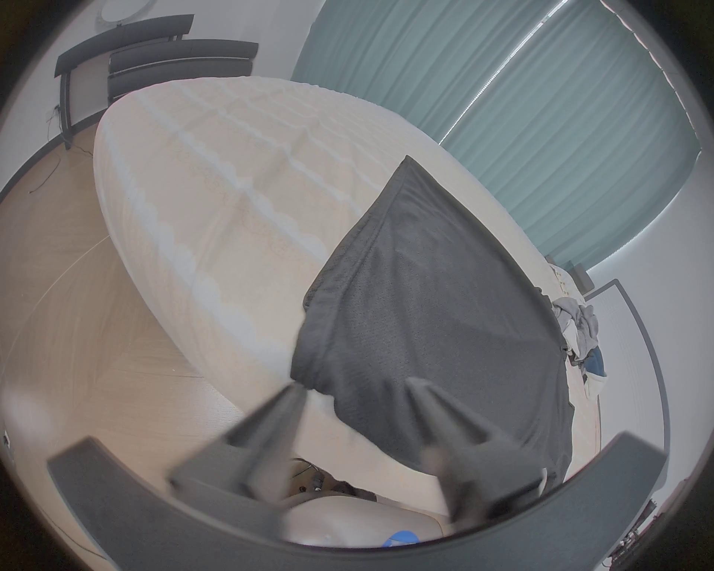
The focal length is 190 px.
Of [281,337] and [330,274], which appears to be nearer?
[281,337]

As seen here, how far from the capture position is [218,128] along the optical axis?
0.157 meters

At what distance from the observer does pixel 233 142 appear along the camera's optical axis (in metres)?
0.156

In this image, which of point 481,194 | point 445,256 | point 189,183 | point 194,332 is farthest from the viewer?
point 481,194

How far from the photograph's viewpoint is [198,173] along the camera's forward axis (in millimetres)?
122

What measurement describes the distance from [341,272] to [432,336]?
90mm

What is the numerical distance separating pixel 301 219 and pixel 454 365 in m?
0.179

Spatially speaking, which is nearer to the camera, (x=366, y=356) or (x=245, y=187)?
(x=366, y=356)

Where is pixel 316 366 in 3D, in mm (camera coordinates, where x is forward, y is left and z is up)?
(100, 21, -44)

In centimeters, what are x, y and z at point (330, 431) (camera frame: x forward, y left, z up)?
(9.7, 1.5, -8.5)

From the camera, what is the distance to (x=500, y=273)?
0.958 feet

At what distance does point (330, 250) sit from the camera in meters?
0.148

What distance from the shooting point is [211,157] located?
0.442 feet

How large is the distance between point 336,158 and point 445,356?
0.264 meters

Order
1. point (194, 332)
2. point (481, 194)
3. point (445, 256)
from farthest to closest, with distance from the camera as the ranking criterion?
point (481, 194) > point (445, 256) > point (194, 332)

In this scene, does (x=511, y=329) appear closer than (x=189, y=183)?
No

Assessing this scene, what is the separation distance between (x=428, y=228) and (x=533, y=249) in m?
1.135

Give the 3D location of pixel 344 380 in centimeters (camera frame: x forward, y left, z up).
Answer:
(10.2, 0.6, -5.3)

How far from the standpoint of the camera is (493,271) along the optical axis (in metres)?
0.278

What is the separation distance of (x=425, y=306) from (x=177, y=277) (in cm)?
18.5

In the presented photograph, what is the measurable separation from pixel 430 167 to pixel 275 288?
0.535 m

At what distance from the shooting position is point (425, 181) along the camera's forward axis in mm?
315
